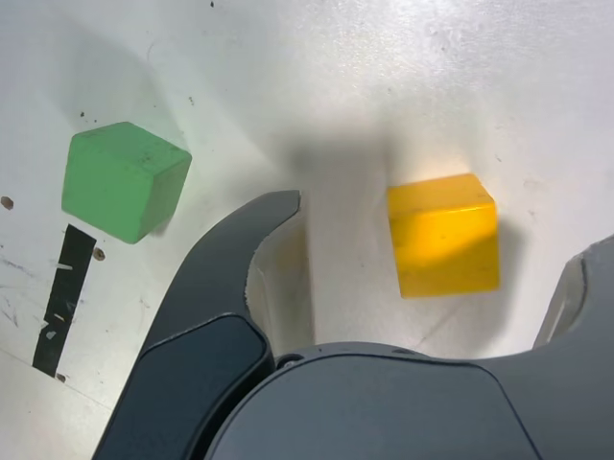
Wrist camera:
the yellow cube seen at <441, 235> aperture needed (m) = 0.040
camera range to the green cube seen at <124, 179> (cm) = 16.5
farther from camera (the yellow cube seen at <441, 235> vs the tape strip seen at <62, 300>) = tape strip
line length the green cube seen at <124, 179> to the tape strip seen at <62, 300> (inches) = 5.9
